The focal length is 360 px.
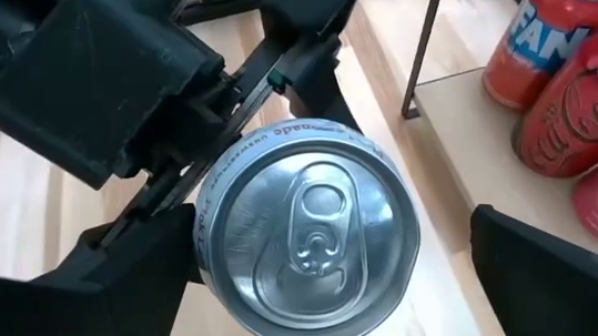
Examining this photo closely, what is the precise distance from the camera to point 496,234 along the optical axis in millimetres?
90

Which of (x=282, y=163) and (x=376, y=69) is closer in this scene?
(x=282, y=163)

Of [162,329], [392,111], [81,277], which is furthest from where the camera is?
[392,111]

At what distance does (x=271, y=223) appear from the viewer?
0.08 meters

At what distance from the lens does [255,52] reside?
5.68 inches

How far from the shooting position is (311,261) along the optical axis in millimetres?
85

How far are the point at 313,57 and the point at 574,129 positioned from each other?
0.21m

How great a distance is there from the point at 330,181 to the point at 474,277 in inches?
11.18

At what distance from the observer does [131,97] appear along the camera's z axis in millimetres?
90

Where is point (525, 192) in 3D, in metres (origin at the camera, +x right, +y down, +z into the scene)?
(0.184, 0.020, 0.290)

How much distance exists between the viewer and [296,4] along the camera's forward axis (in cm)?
12.8

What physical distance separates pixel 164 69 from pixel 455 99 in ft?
1.02

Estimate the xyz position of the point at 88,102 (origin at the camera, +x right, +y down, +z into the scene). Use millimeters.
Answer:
(-53, -16, 89)

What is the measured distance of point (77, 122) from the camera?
9.1 cm

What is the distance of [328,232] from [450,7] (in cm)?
46.5

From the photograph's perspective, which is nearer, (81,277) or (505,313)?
(81,277)

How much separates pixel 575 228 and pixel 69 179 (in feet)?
1.57

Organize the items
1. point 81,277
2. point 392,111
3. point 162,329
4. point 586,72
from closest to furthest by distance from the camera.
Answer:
point 81,277 → point 162,329 → point 586,72 → point 392,111

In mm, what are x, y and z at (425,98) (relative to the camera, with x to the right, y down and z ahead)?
(121, -67, 343)

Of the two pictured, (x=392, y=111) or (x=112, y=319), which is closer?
(x=112, y=319)

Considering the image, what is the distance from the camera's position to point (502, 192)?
29.3 centimetres

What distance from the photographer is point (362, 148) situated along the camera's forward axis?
8.4 centimetres
